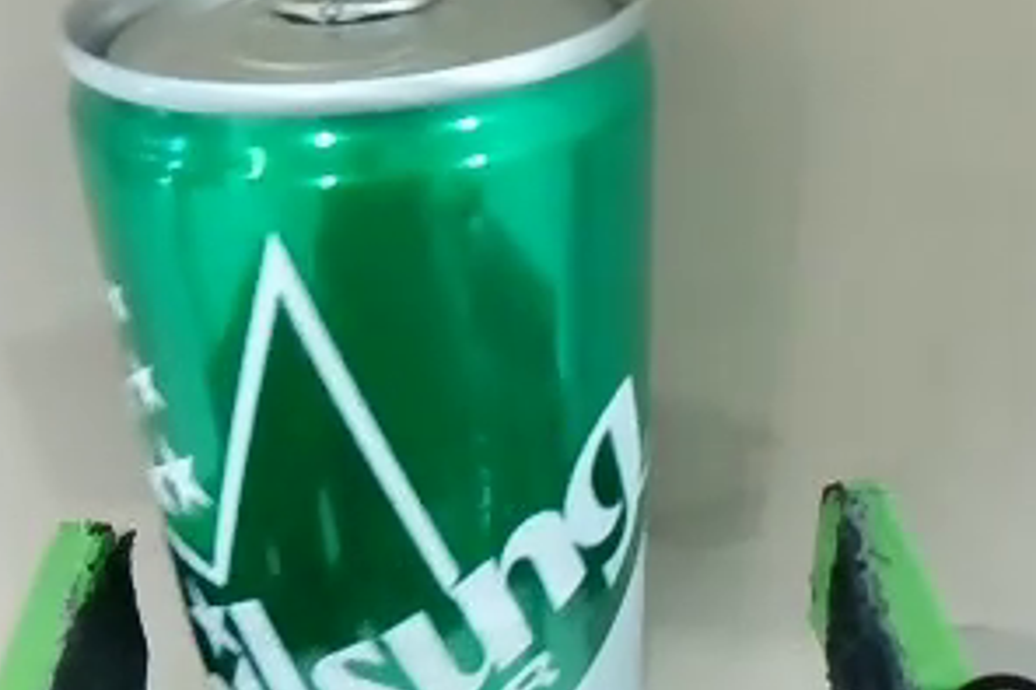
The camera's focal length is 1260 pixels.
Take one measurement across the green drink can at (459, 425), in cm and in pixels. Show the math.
True size ≈ 4.7 cm
Endpoints: (141, 425), (649, 425)
Size in the image = 649 − 141 = 508 px
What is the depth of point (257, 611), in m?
0.113
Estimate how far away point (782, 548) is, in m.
0.165
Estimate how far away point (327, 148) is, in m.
0.094
